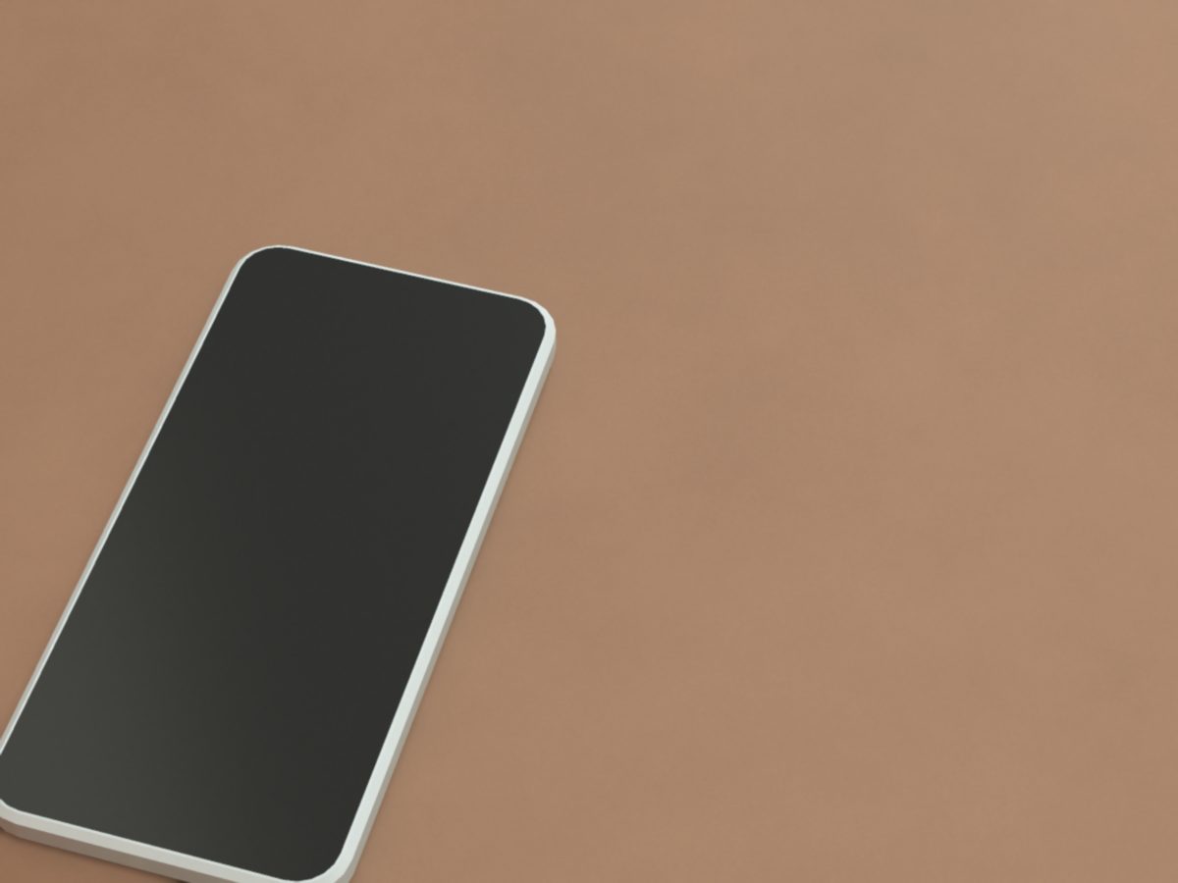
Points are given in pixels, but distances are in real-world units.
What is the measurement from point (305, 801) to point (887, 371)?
0.524 ft

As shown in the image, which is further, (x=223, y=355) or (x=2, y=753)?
(x=223, y=355)

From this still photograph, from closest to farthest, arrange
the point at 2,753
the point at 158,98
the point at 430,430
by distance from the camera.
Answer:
the point at 2,753
the point at 430,430
the point at 158,98

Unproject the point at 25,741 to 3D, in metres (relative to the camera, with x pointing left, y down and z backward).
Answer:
(0.106, 0.056, -0.523)

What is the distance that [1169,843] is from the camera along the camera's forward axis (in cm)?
51.9

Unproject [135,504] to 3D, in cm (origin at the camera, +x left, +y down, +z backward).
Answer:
(9.1, 1.3, -55.7)

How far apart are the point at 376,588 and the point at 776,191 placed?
0.463 feet

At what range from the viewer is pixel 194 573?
0.547 metres

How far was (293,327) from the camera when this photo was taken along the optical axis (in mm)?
586

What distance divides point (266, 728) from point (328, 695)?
0.013 m

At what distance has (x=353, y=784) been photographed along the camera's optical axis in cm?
51.7

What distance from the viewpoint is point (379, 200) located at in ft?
2.033

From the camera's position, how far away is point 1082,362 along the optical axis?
1.939 feet

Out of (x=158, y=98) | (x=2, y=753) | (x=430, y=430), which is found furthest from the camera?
(x=158, y=98)

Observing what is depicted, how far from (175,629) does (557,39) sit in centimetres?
18.7

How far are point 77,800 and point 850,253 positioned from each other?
20.9cm

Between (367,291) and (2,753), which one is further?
(367,291)

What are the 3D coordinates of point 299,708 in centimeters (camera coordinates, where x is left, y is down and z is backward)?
(5.5, 5.1, -52.7)

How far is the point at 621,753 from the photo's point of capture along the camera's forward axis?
1.743ft

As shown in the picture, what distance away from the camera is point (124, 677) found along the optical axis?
1.745 ft

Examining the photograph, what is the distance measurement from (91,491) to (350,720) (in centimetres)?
8.3

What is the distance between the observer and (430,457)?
565mm
